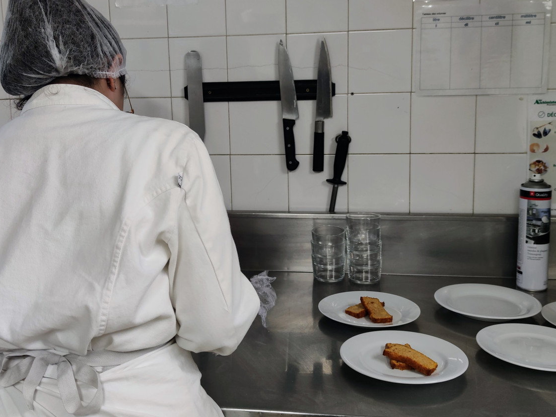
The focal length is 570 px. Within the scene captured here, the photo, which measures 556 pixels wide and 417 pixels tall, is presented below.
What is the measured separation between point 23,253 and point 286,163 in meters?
0.95

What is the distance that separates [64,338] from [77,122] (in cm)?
31

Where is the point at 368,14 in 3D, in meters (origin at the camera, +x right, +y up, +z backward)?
(0.24, 0.51, -1.52)

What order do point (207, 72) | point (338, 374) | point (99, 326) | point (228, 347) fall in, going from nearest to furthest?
point (99, 326) < point (228, 347) < point (338, 374) < point (207, 72)

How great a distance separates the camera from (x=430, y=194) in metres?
1.60

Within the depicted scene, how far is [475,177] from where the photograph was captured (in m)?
1.57

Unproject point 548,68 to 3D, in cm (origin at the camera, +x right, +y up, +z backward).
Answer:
(68, 35, -149)

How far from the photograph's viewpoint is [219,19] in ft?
5.10

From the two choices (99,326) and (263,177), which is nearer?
(99,326)

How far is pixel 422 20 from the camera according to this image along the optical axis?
59.2 inches

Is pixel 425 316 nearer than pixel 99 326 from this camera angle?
No

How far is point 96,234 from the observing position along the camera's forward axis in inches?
29.8

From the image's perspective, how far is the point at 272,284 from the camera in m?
1.55

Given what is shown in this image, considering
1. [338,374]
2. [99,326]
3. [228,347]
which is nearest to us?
[99,326]

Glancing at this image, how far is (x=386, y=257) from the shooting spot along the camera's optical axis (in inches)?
62.5

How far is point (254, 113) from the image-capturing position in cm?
160

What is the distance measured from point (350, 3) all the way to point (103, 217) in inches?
40.7

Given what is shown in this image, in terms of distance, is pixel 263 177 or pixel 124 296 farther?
pixel 263 177

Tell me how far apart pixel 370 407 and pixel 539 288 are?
0.70 metres

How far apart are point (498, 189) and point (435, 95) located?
0.30m

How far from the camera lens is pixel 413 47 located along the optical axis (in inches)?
59.8

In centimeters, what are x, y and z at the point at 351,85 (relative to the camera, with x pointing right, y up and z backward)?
(20, 33, -156)

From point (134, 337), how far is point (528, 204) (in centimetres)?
105
